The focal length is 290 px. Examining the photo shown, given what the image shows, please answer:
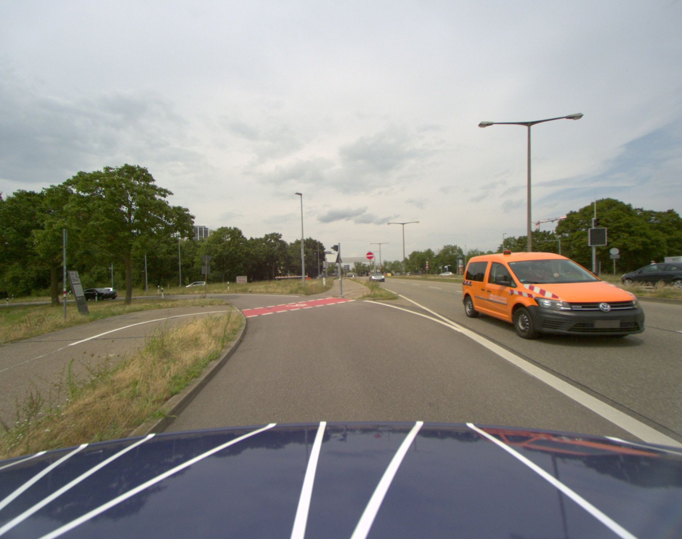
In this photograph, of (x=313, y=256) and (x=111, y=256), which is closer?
(x=111, y=256)

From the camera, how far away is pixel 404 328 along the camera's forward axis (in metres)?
8.46

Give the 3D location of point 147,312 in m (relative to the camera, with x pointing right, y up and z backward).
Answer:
(-10.05, -2.22, -14.06)

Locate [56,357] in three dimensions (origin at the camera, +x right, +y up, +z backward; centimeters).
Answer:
(-605, -186, -561)

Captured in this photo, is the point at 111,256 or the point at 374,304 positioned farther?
the point at 111,256

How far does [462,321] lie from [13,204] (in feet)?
119

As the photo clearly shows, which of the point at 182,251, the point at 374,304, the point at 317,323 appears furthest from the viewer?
the point at 182,251

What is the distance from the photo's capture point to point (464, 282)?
8.62 metres

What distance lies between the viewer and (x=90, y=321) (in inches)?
396

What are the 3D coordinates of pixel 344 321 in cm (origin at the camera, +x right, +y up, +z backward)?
(9, -187, -1015)

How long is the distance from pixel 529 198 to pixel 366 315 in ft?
44.6

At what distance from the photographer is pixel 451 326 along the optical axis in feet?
27.3

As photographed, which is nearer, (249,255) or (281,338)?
(281,338)

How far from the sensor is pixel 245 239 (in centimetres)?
5903

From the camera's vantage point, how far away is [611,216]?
44.4 m

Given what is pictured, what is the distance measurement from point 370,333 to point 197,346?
175 inches

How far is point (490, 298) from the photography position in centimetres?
723

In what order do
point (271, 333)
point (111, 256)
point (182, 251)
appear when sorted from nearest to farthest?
point (271, 333) < point (111, 256) < point (182, 251)

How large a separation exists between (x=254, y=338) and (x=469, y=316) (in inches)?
245

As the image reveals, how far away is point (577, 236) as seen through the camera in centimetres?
4651

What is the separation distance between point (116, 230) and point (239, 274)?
54937 mm

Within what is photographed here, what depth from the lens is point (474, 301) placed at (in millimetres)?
7998

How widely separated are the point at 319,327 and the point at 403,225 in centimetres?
4617
